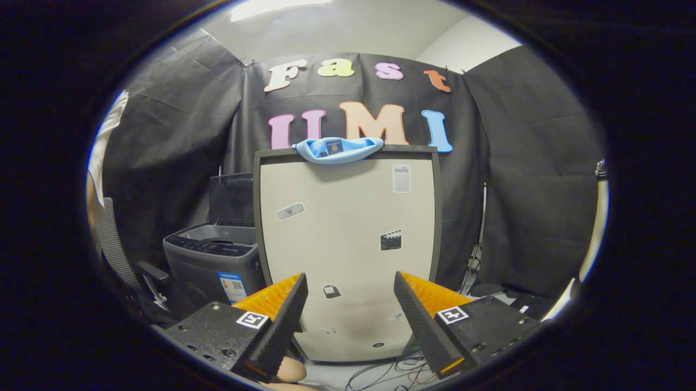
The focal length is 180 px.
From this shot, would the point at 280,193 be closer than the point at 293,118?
Yes

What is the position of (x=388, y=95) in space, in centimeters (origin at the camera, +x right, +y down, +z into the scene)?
(19.6, -66.8, 78.8)

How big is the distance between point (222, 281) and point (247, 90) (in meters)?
1.13

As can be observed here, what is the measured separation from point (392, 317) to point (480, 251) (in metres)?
1.00

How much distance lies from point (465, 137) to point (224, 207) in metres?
1.41

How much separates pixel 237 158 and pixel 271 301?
36.41 inches

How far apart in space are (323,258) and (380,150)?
0.26 m

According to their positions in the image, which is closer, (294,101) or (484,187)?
(294,101)

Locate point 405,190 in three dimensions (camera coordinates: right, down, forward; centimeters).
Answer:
(10.3, -2.7, 33.7)

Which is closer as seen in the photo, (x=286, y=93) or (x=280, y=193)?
(x=280, y=193)

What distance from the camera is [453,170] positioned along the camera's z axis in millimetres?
841

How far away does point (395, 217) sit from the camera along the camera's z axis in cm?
33.9

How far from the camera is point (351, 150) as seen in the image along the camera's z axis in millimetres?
319

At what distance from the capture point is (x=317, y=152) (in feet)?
1.01

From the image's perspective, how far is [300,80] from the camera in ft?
2.51

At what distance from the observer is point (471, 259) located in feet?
3.16

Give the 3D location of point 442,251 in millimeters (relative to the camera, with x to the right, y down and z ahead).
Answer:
(502, 312, 873)

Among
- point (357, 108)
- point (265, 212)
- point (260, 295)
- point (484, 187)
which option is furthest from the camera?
point (484, 187)

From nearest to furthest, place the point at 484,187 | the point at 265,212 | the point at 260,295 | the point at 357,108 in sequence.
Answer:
the point at 260,295 < the point at 265,212 < the point at 357,108 < the point at 484,187

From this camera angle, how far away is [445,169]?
2.750 feet

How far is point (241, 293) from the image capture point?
312 mm

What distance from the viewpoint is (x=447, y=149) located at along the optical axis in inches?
32.69

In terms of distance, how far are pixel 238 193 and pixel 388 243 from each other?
2.553 feet
